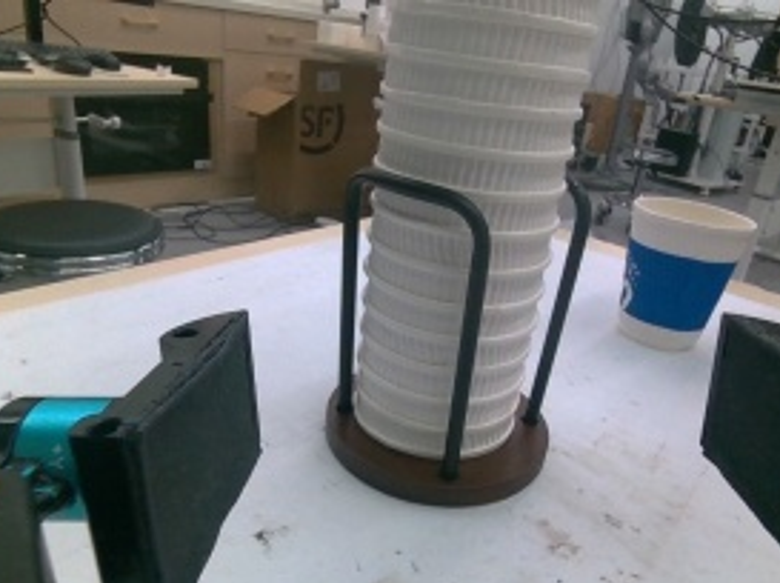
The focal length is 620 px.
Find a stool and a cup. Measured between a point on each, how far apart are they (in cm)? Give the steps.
Stool: pixel (50, 235), depth ≈ 106.0 cm
Cup: pixel (690, 241), depth ≈ 39.1 cm
Difference in the image plane ≈ 82.3 cm
Depth difference = 106.0 - 39.1 = 66.9 cm
Distance = sqrt(difference in the image plane^2 + depth difference^2) = sqrt(82.3^2 + 66.9^2) = 106.1 cm
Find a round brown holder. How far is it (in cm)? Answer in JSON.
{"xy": [450, 481], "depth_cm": 25.9}
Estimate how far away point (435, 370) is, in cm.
25.0
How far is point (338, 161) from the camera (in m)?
2.67
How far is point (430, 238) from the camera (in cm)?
22.9
